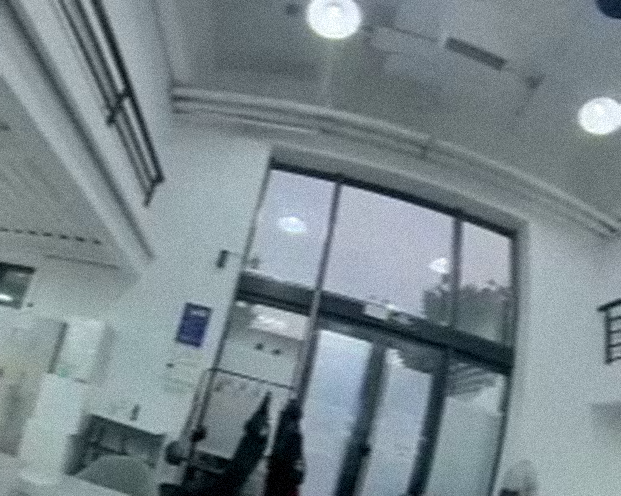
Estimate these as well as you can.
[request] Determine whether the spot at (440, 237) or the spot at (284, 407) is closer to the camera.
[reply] The spot at (284, 407) is nearer.
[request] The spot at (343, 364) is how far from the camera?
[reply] Roughly 3.95 m.
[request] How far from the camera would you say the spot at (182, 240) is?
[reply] Depth: 4.01 m.
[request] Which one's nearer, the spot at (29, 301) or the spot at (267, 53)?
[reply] The spot at (29, 301), by the look of it.
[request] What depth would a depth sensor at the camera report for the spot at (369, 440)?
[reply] Close to 3.61 m.
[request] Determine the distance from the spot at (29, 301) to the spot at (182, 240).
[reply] About 1.93 m, straight-line.
